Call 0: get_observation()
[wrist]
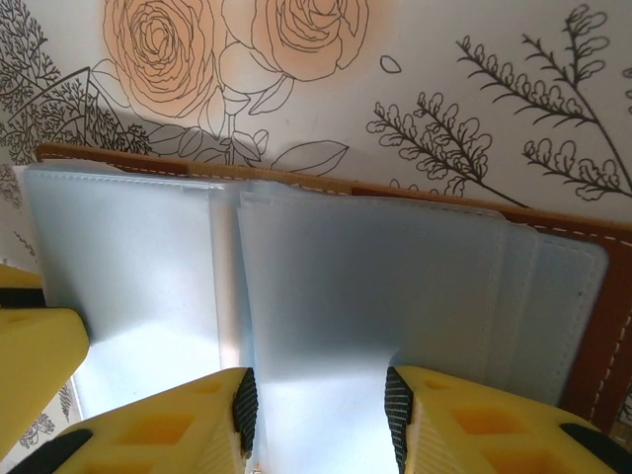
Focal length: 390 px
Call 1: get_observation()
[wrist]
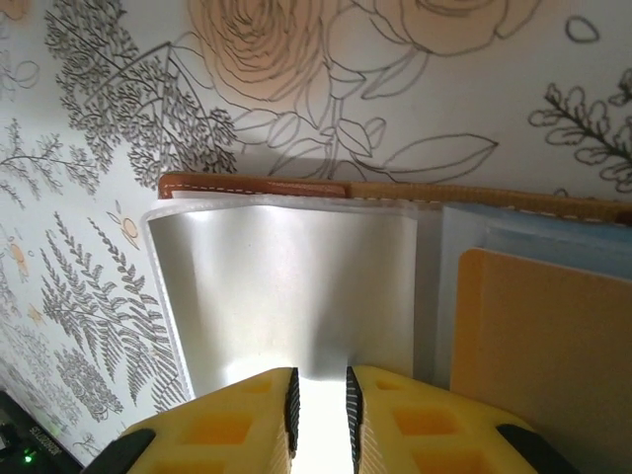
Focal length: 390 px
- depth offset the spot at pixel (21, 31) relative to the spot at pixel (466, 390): 6cm
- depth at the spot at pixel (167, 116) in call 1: 11cm
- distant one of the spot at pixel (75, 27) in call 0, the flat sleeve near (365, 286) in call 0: the spot at pixel (75, 27) in call 0
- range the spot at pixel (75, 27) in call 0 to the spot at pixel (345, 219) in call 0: 9cm
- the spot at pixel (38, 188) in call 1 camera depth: 17cm
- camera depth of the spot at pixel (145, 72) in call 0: 10cm
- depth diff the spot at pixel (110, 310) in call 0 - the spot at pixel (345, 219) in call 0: 3cm
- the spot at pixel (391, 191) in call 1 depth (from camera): 7cm
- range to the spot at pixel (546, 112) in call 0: 7cm
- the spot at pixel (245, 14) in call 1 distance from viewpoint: 8cm
